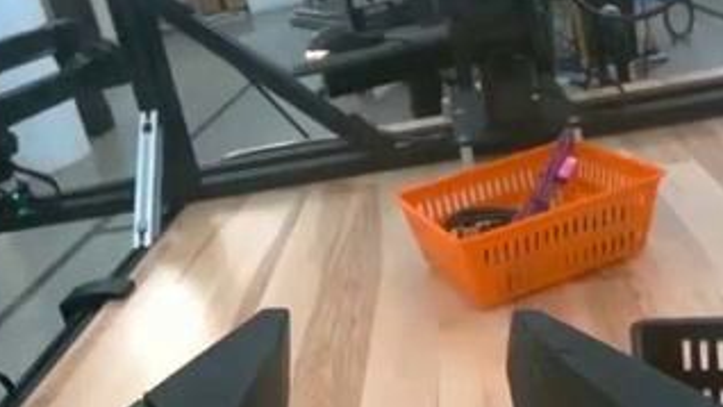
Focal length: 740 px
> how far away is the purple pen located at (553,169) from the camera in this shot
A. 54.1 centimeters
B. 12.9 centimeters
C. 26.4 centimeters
A.
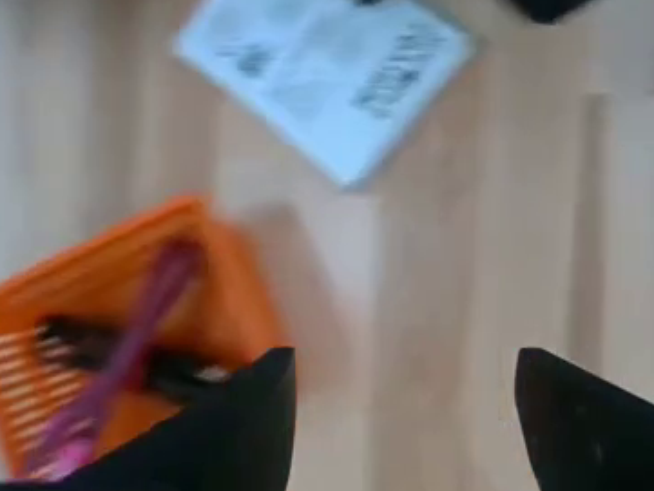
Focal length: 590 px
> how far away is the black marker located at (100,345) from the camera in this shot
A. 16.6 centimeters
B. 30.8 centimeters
B.
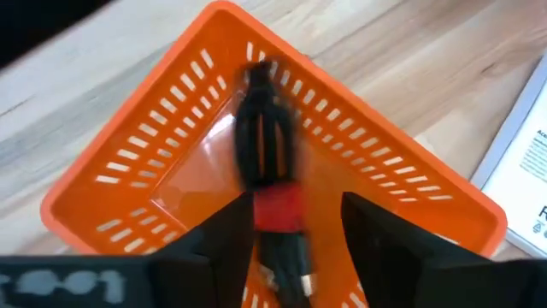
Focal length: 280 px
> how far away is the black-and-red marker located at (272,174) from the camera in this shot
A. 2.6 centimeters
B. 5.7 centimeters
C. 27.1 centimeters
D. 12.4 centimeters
D.
